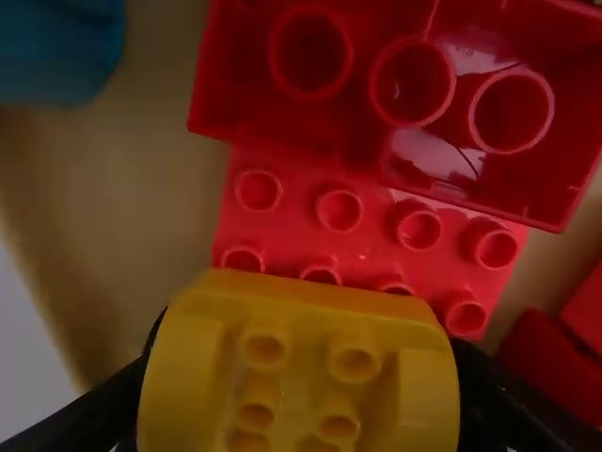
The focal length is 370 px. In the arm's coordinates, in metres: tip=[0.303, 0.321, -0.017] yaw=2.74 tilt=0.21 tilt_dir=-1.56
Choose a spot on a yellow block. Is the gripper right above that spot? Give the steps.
Yellow block: pixel (302, 306)
Spot straight below the gripper: (310, 363)
Offset right in the image ≈ 0.000 m
Offset up in the image ≈ 0.027 m
Image right, in the arm's axes = (cos(yaw), sin(yaw)) = (cos(2.74), sin(2.74)) = (-0.920, 0.391)
Image up, in the arm's axes = (-sin(yaw), cos(yaw)) = (-0.391, -0.920)
Move = offset right × image right + offset up × image up = 0.000 × (-0.920, 0.391) + 0.027 × (-0.391, -0.920) = (-0.011, -0.025) m
Target = tip + move = (0.303, 0.321) + (-0.011, -0.025) = (0.292, 0.296) m
Length of the move = √((-0.011)² + (-0.025)²) = 0.027 m
Lined up (within 0.02 m)? 0.027 ≥ 0.02, so no
